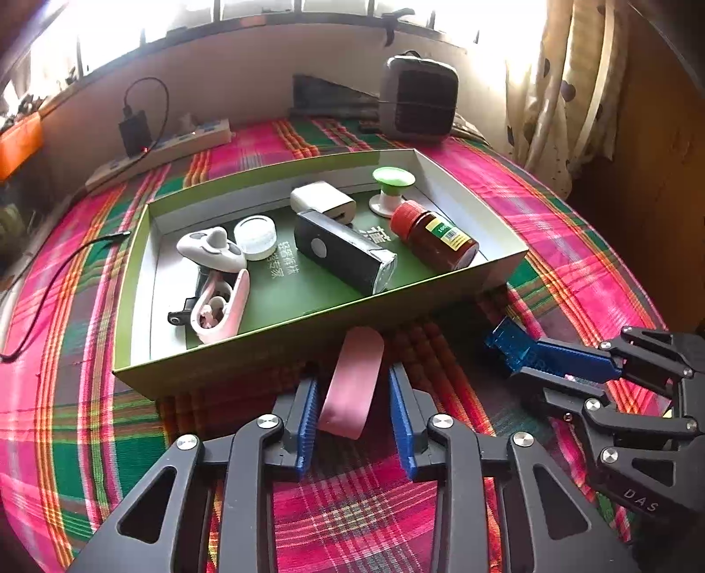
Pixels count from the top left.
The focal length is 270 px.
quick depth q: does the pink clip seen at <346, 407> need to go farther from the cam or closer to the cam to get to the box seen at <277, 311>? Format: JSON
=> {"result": "farther"}
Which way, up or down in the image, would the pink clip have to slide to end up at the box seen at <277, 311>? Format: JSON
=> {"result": "up"}
